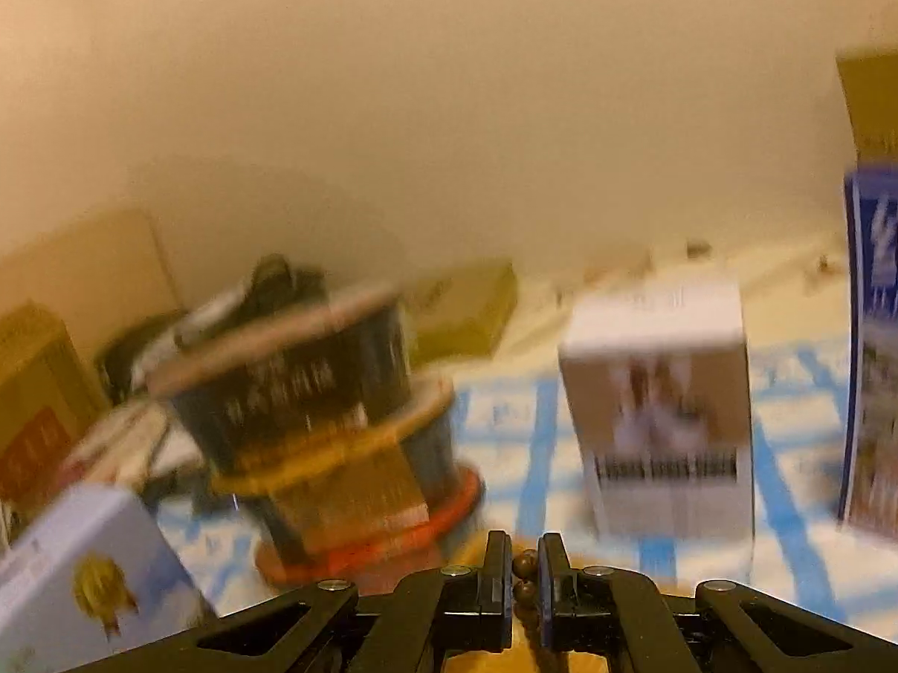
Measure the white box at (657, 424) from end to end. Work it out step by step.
Real size ≈ 20.1 cm
Endpoints: (648, 286), (665, 534)
Size in pixels = √((665 − 648)² + (534 − 286)²) = 249 px
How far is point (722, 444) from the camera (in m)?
0.38
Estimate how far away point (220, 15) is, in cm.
91.2
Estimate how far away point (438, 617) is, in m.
0.08
